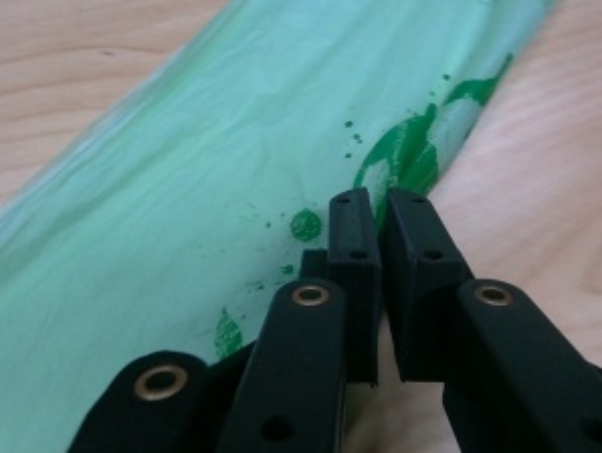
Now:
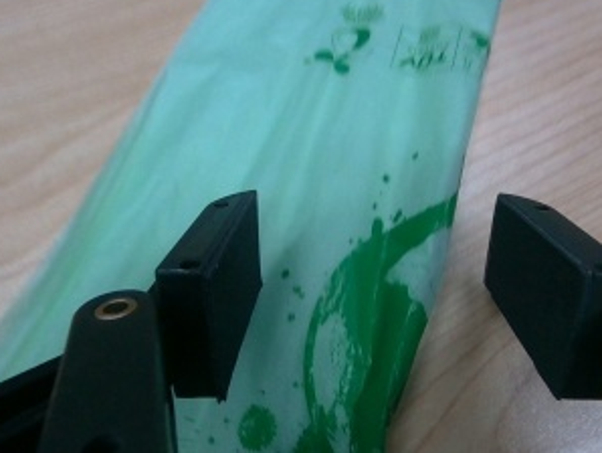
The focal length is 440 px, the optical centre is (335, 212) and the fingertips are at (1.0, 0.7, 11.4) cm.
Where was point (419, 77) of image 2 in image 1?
[492, 3]
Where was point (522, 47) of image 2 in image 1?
out of view
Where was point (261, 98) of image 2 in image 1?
out of view
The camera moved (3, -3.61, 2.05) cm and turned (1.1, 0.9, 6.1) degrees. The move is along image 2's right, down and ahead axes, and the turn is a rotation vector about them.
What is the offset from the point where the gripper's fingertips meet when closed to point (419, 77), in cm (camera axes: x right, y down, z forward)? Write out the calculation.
In image 1: (492, 3)
Lens distortion: small
With the camera's turn undone = (492, 3) rotated by (-1.1, -0.9, -6.1) degrees = (461, -1)
Disparity in y = -1 − 77 = -78 px
Pixels from centre = -1 − 212 = -213 px
Depth = (focal length × move down − pixels from centre × move ahead) / disparity = (440 × (-3.61) − (-213) × 2.05) / (-78) = (-1588.4 − (-436.65)) / (-78) = -1151.75 / (-78) = 14.8 cm
Right of the camera = (x − centre x) × depth / focal length = (419 − 335) × 14.8 / 440 = 2.8 cm
Down from the camera = (y − centre y) × depth / focal length = (77 − 212) × 14.8 / 440 = -4.5 cm
From the fingertips = (right, down, depth) − fingertips = (2.8, -4.5, 14.8) − (1.0, 0.7, 11.4) = (1.8, -5.2, 3.4) cm
Would the fingertips close on that exact spot? no
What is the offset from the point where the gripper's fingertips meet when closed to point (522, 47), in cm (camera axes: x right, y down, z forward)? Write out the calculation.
In image 1: out of view, so can't triangulate
Estimated depth ≈ 14.8 cm
Right of the camera = (x − centre x) × depth / focal length = (522 − 335) × 14.8 / 440 = 6.3 cm
Down from the camera = (y − centre y) × depth / focal length = (47 − 212) × 14.8 / 440 = -5.5 cm
From the fingertips = (right, down, depth) − fingertips = (6.3, -5.5, 14.8) − (1.0, 0.7, 11.4) = (5.3, -6.2, 3.4) cm
Would the fingertips close on that exact spot? no
